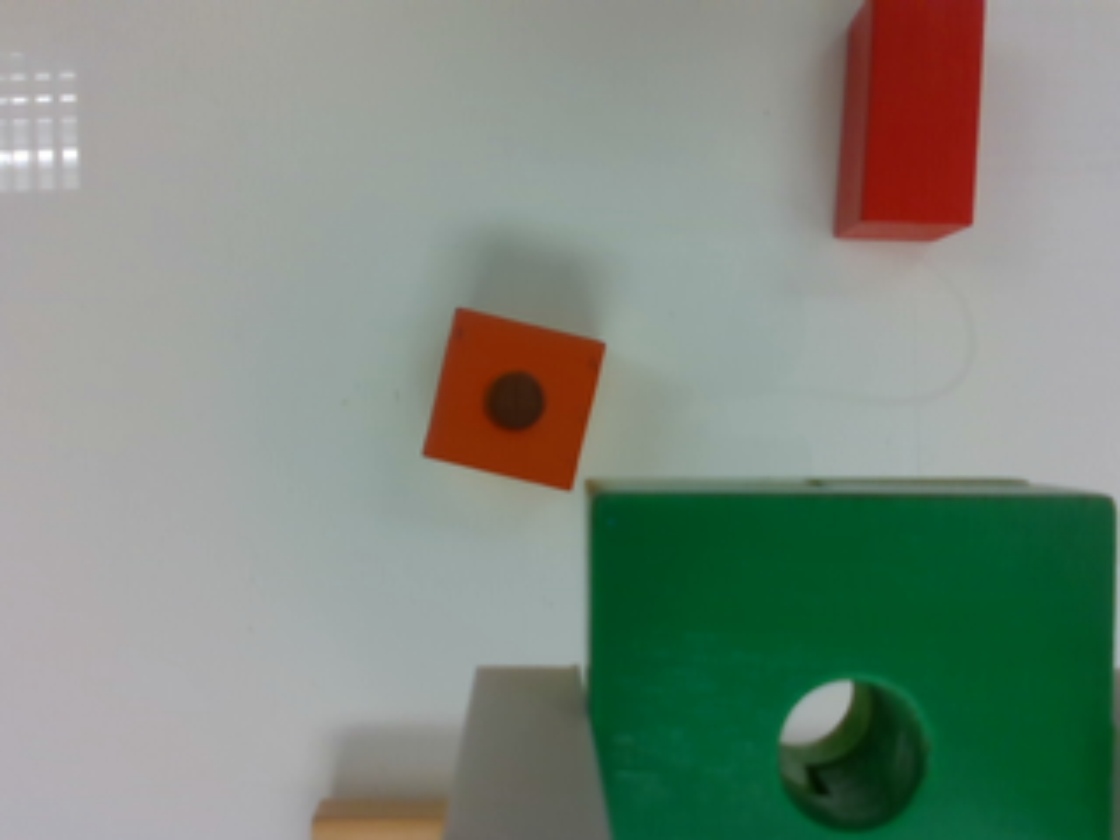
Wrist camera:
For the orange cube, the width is 37 millimeters.
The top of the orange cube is 33 millimeters above the table.
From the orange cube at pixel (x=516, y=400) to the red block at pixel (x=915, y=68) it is 126 millimeters.
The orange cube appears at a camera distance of 261 millimeters.
